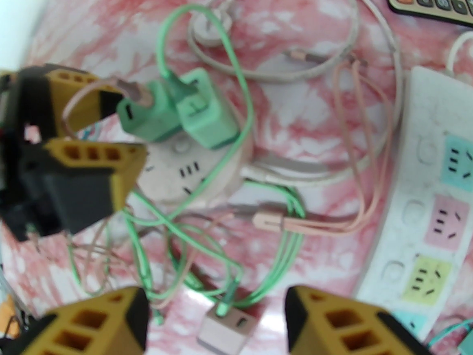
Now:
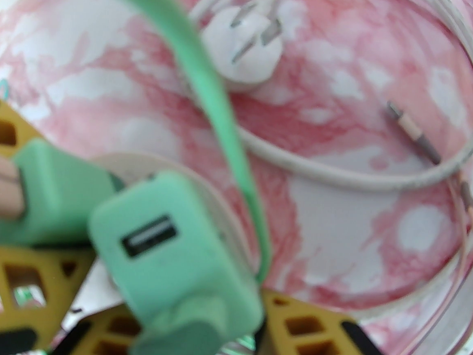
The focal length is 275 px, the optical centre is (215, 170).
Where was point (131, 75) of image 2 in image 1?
[168, 62]
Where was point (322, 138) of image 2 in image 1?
[264, 53]
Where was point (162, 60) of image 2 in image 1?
[182, 49]
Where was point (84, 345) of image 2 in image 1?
on the gripper
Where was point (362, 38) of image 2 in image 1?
[273, 2]
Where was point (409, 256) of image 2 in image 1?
[342, 93]
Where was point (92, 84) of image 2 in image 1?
[148, 74]
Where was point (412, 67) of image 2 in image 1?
[305, 2]
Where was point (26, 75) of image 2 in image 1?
hidden
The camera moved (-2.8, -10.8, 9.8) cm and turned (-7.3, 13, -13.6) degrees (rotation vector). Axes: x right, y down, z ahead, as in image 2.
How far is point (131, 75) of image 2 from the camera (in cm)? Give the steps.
Match in image 1: (168, 62)
Lens distortion: too large to triangulate
Estimated depth ≈ 13.5 cm
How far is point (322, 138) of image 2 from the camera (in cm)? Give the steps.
Match in image 1: (264, 53)
Lens distortion: too large to triangulate
Estimated depth ≈ 11.5 cm
